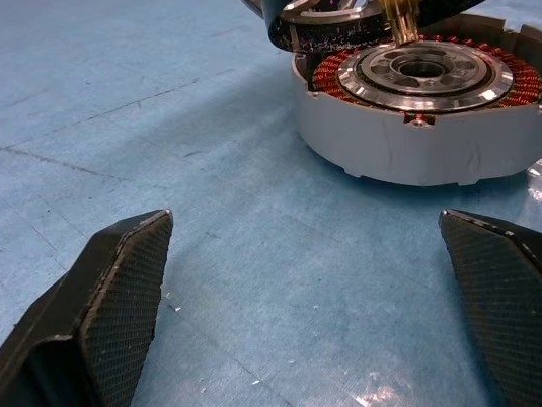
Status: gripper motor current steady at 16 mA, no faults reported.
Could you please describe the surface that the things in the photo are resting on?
They are resting on a scuffed, scratched blue surface.

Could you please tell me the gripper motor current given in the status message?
16 mA

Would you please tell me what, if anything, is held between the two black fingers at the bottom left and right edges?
Nothing is held between the two black fingers.

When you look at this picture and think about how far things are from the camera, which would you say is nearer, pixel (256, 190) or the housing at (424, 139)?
The housing at (424, 139).

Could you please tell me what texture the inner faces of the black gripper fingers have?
A fine, grid-like texture

